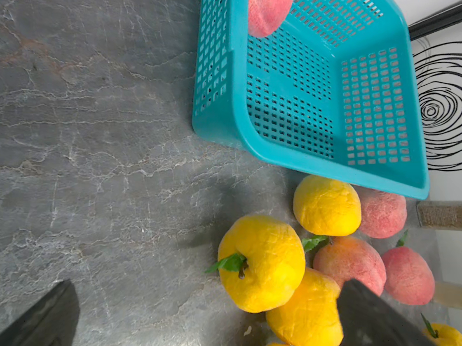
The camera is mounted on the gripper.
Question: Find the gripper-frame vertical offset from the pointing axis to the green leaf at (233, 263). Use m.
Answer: down by 0.110 meters

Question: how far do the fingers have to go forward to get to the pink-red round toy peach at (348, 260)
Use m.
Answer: 0.162 meters

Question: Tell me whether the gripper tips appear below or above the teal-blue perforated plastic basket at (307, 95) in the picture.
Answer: below

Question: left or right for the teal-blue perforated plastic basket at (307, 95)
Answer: right

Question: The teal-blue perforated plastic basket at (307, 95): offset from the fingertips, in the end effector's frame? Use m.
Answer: right by 0.148 meters / down by 0.048 meters / forward by 0.327 meters

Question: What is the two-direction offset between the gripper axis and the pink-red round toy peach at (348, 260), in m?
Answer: right by 0.164 meters / down by 0.178 meters

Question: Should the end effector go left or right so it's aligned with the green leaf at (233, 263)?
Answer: right

